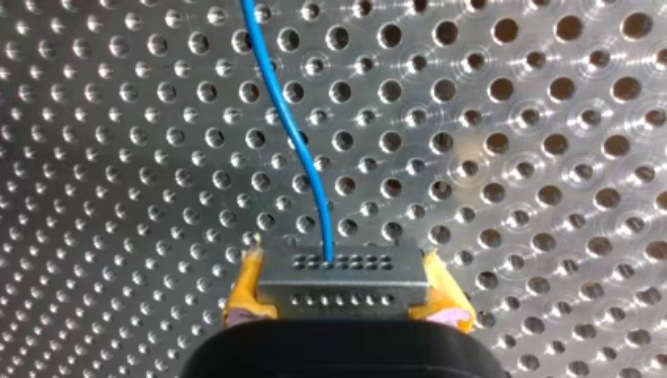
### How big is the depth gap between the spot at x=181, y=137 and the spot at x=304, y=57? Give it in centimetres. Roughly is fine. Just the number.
3

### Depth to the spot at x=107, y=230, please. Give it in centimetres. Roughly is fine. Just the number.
25

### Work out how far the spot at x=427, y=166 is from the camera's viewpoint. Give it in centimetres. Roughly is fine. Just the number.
19

